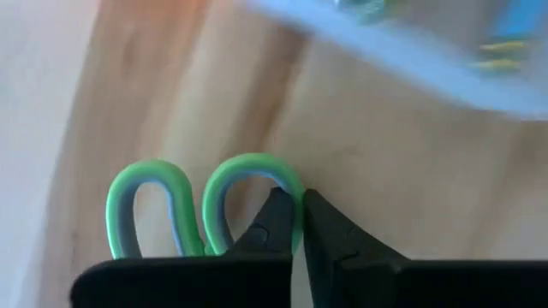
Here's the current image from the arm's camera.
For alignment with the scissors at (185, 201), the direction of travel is left.
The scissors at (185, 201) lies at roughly 4.1 inches from the camera.
